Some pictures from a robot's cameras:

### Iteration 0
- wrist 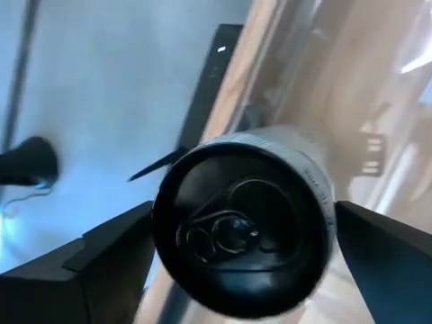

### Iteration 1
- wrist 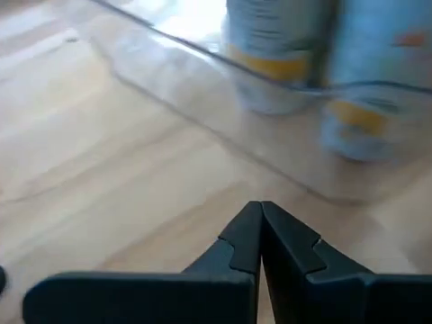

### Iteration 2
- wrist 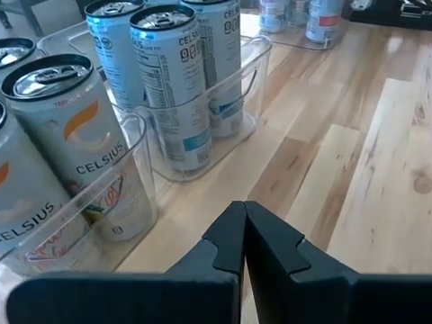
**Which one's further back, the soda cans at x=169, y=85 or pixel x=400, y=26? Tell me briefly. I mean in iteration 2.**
Pixel x=400, y=26 is the more distant one.

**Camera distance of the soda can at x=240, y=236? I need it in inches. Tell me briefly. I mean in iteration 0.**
Roughly 3.4 in from the viewpoint.

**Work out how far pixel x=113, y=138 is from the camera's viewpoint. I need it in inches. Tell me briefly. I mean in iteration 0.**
The depth is 41.3 in.

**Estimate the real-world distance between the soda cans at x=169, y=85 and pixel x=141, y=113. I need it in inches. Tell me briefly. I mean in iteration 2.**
The distance is about 1.5 in.

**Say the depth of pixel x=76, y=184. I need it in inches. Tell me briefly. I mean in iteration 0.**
Somewhere near 45.3 in.

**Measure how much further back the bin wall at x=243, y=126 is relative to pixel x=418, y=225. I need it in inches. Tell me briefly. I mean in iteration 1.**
It's 1.8 in farther away.

